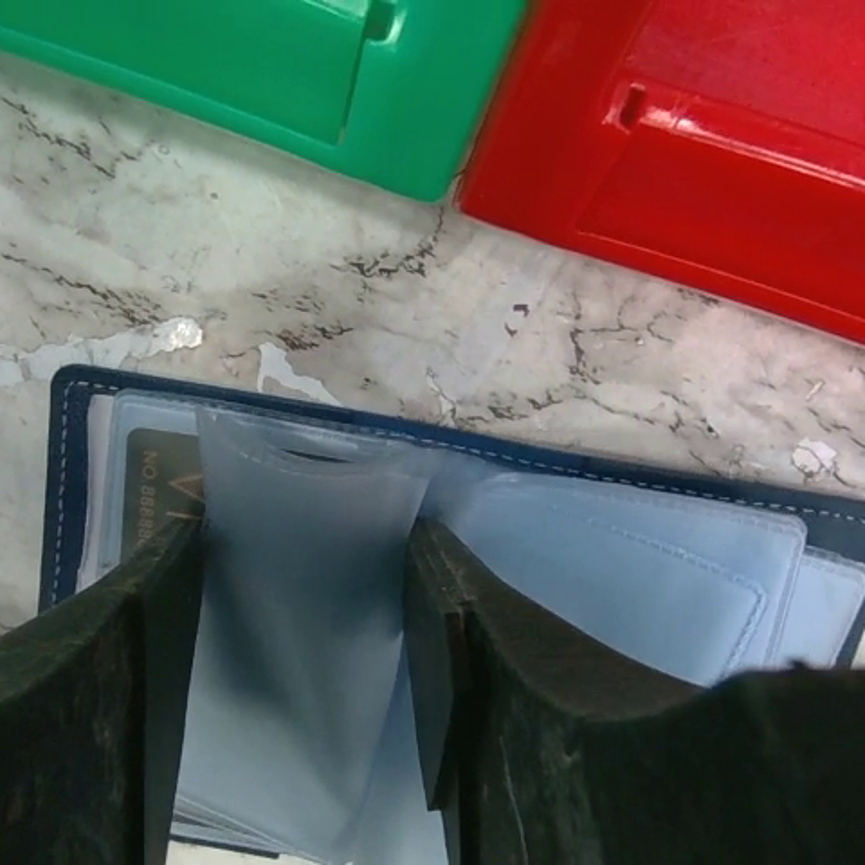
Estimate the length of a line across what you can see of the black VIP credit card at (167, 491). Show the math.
True size ≈ 1.6 cm
Edge pixels: (125, 491), (202, 491)
Apparent size = 202 − 125 = 77 px
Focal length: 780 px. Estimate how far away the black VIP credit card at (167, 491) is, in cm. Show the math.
Distance = focal length × true size / apparent size = 780 × 1.6 / 77 = 16.2 cm
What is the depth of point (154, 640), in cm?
10.3
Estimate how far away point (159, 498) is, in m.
0.15
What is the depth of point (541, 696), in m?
0.07
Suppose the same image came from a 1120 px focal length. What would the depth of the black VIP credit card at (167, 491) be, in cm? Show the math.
Distance = focal length × true size / apparent size = 1120 × 1.6 / 77 = 23.3 cm
